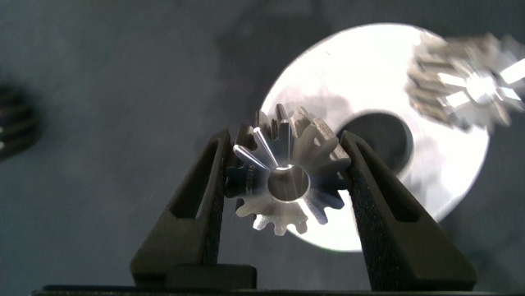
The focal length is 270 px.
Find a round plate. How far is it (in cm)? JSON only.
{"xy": [345, 80], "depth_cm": 14.6}
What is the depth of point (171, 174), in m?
0.165
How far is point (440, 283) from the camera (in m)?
0.063
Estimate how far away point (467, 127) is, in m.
0.127
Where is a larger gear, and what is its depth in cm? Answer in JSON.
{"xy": [287, 179], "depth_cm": 10.7}
